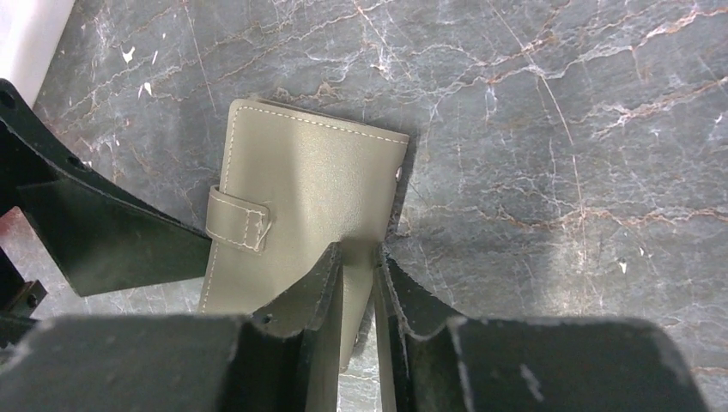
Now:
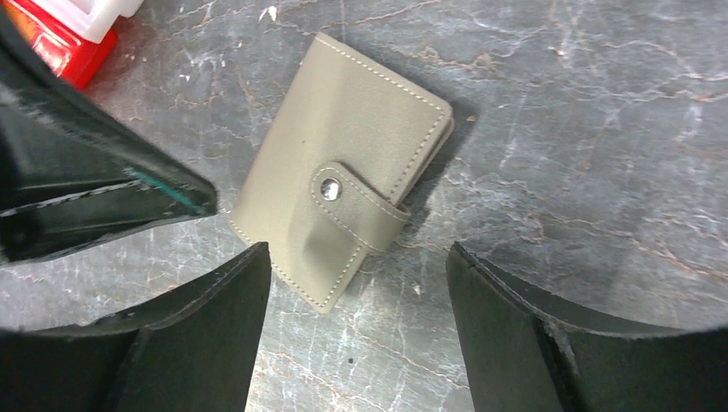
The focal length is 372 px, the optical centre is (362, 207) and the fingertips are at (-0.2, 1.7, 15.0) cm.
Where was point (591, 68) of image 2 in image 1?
[406, 75]
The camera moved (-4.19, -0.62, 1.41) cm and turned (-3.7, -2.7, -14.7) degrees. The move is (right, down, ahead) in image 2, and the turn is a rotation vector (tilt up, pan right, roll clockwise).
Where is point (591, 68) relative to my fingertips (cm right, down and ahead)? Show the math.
Same point in image 1: (406, 75)
Lens distortion: small
Without the rotation = (406, 75) rotated by (3.7, 2.7, 14.7) degrees = (461, 65)
Parallax in x = 461 - 591 = -130 px
Pixels from centre = 461 - 362 = 99 px
Depth = (focal length * move right - pixels from centre * move ahead) / parallax = (372 * (-4.19) - 99 * 1.41) / (-130) = (-1558.68 - 139.59) / (-130) = -1698.27 / (-130) = 13.1 cm
Right of the camera ~ 8.2 cm
Down from the camera ~ -5.0 cm
From the fingertips = (right, down, depth) - fingertips = (8.2, -5.0, 13.1) - (-0.2, 1.7, 15.0) = (8.4, -6.7, -1.9) cm
Between the fingers? no
